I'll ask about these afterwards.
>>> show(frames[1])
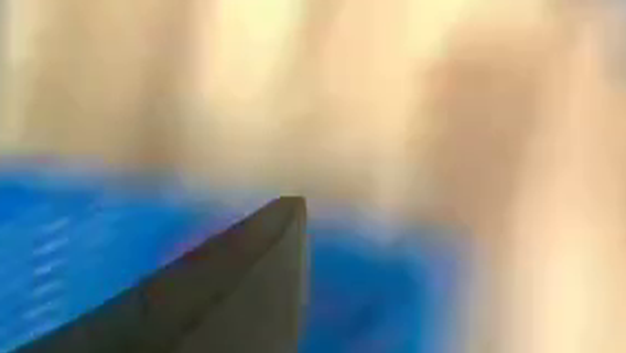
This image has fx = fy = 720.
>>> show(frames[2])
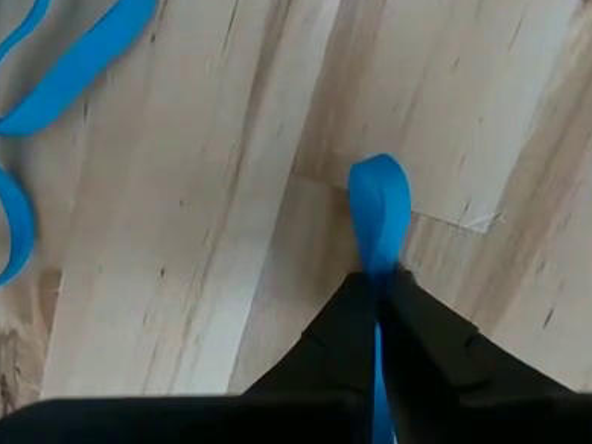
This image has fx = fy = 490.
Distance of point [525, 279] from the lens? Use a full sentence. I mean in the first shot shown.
In camera coordinates, point [525, 279] has a depth of 9.0 inches.
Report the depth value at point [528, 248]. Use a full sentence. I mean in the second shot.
The camera sees point [528, 248] at a depth of 3.9 inches.
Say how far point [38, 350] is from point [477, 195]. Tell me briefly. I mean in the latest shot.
Straight-line distance, point [38, 350] to point [477, 195]: 4.1 inches.
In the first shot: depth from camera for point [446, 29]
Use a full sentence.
Along the camera's viewing axis, point [446, 29] is 9.1 inches out.
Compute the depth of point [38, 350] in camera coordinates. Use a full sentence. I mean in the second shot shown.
The depth of point [38, 350] is 4.7 inches.
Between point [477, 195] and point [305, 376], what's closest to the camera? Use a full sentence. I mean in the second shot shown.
Between point [477, 195] and point [305, 376], the one more in the foreground is point [305, 376].
